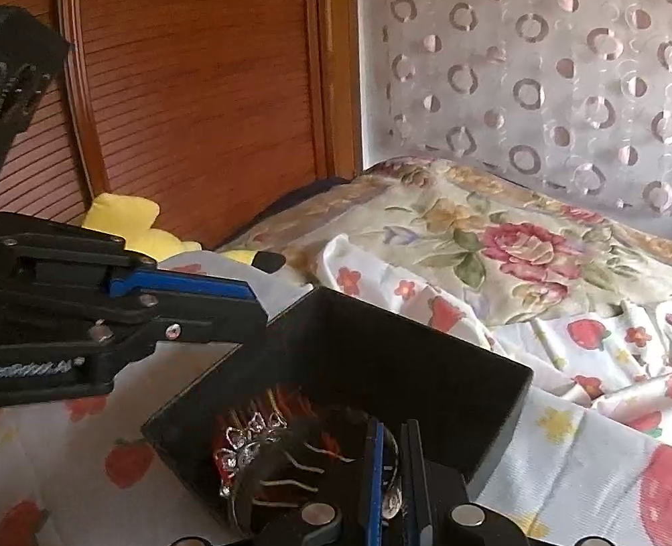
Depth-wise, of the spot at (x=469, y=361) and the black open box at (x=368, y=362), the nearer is the spot at (x=469, y=361).
